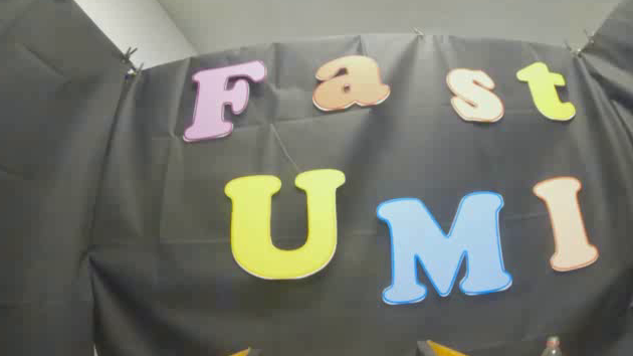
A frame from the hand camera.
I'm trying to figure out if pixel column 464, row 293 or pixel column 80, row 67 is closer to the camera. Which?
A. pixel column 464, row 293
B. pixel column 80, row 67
A

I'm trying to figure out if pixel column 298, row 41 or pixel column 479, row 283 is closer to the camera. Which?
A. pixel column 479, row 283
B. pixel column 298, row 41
A

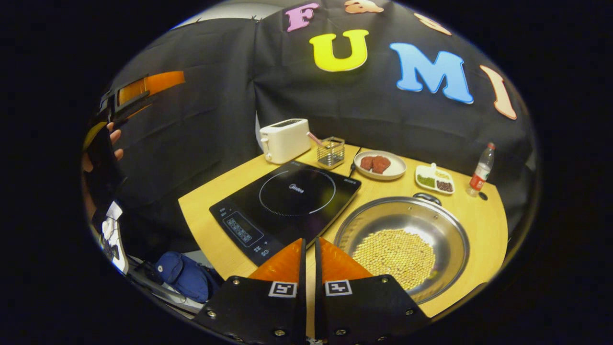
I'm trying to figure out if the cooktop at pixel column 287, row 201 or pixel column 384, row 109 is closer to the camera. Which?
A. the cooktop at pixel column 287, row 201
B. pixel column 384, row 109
A

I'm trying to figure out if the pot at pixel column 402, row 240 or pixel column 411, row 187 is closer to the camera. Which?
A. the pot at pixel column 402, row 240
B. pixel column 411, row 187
A

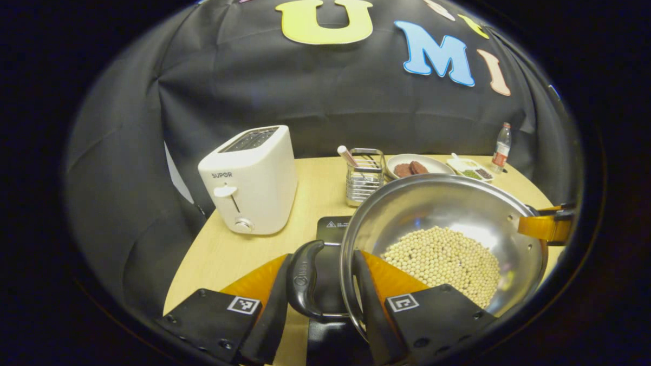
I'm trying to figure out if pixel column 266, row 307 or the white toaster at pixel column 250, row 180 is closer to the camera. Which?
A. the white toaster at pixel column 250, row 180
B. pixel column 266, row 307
B

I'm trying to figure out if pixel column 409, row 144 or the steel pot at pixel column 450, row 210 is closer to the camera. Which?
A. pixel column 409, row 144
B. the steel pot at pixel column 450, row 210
B

